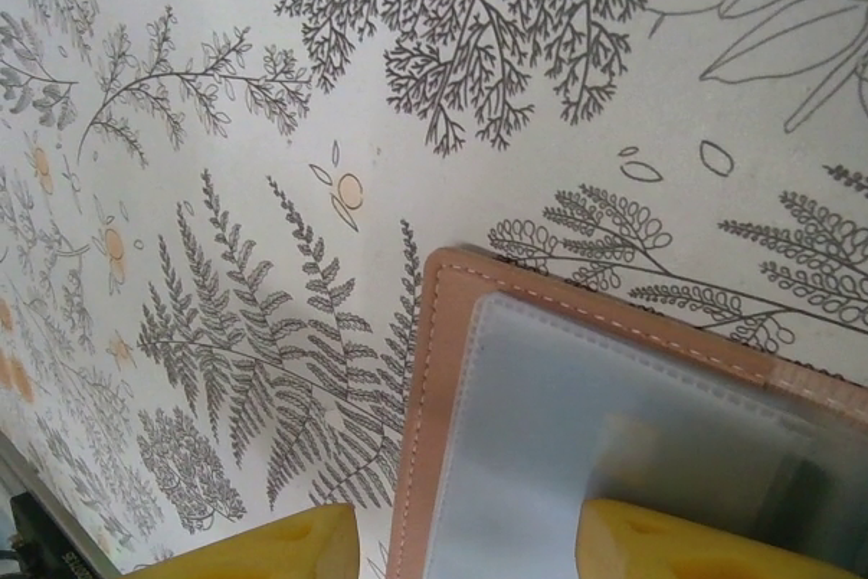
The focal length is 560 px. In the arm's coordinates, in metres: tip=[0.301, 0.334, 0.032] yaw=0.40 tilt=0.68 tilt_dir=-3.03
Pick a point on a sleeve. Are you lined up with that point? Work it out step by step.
Sleeve: at (576, 445)
Going straight down, the gripper lands at: (518, 490)
Error right in the image ≈ 0.012 m
Error up in the image ≈ 0.012 m
Image right, in the arm's axes = (cos(yaw), sin(yaw)) = (cos(0.40), sin(0.40)) = (0.921, 0.389)
Image up, in the arm's axes = (-sin(yaw), cos(yaw)) = (-0.389, 0.921)
Move = error right × image right + error up × image up = 0.012 × (0.921, 0.389) + 0.012 × (-0.389, 0.921) = (0.006, 0.016) m
Goal = tip + move = (0.301, 0.334) + (0.006, 0.016) = (0.307, 0.350) m
Distance to move = √(0.006² + 0.016²) = 0.017 m
Lined up (within 0.02 m)? 0.017 < 0.02, so yes
